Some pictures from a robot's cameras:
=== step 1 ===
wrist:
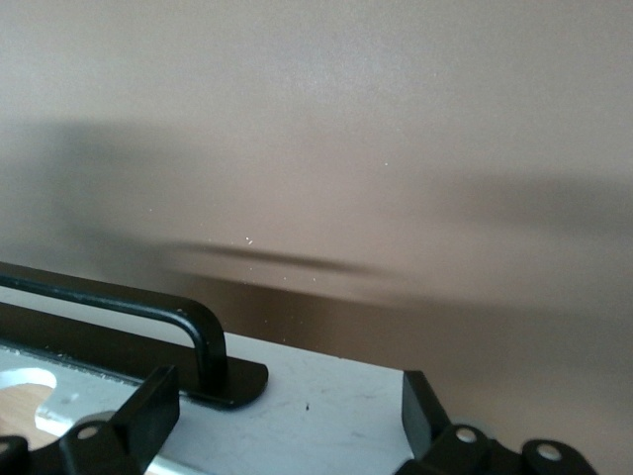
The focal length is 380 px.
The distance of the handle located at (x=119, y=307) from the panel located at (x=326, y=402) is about 9.2 cm.
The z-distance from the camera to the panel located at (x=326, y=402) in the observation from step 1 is 15.6 cm.
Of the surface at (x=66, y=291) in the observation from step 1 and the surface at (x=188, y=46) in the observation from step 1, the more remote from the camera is the surface at (x=188, y=46) in the observation from step 1.
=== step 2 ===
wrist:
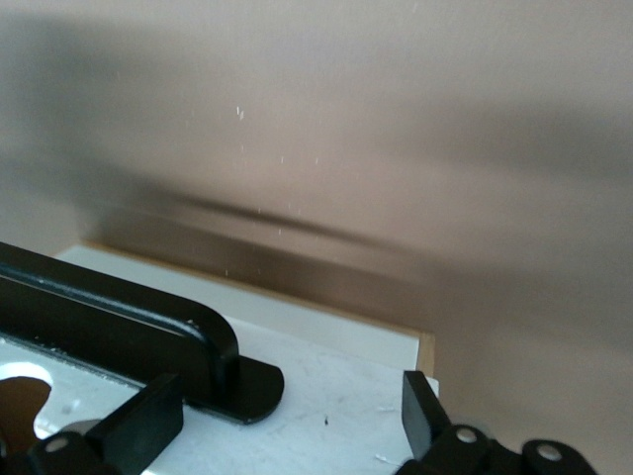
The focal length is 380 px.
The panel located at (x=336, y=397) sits 16.3 cm from the camera.
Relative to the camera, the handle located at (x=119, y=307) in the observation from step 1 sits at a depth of 15.2 cm.
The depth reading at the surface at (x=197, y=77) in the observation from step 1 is 29.1 cm.
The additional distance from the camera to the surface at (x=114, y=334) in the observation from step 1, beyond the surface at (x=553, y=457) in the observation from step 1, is 8.8 cm.
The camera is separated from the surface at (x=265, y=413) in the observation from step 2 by 15.0 cm.
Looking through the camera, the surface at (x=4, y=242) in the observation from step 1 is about 42.6 cm away.
